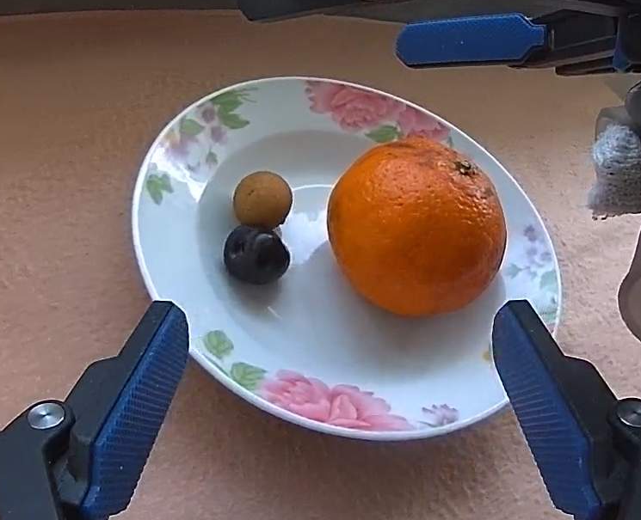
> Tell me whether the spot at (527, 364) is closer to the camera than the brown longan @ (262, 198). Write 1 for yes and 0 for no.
1
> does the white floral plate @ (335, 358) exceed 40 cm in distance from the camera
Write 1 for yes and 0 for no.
0
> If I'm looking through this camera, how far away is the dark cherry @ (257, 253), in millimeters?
194 mm
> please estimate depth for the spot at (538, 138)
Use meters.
0.334 m
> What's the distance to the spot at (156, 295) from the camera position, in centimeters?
16.3 cm
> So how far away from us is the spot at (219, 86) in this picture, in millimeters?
273 mm
